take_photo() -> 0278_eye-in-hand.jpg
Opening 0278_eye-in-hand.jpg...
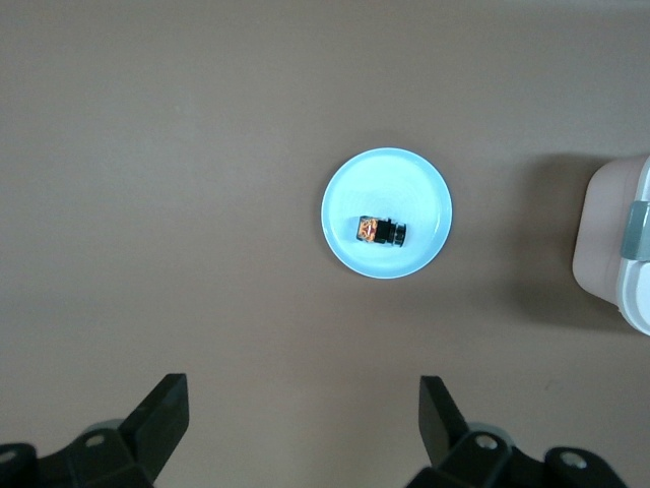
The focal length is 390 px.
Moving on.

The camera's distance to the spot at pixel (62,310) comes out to sixty centimetres.
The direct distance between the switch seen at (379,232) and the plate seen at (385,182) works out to eight centimetres.
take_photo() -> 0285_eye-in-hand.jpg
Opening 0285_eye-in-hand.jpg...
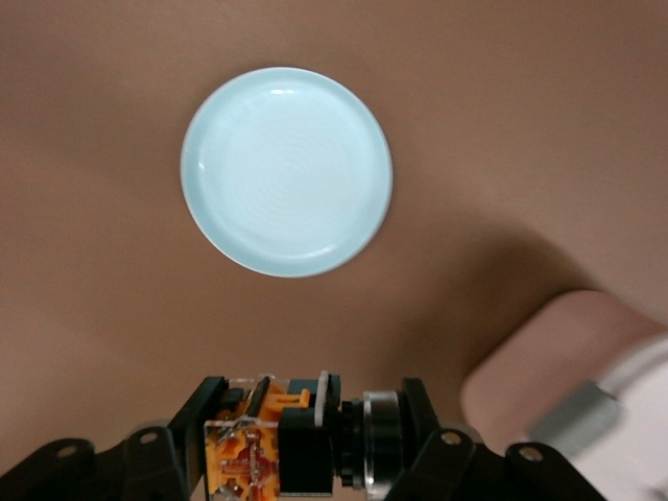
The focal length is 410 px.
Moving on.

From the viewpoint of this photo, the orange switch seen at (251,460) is thirteen centimetres away.
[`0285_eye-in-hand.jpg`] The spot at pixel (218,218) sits thirty-eight centimetres from the camera.
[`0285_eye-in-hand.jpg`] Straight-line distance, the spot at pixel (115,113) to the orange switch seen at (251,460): thirty-five centimetres.
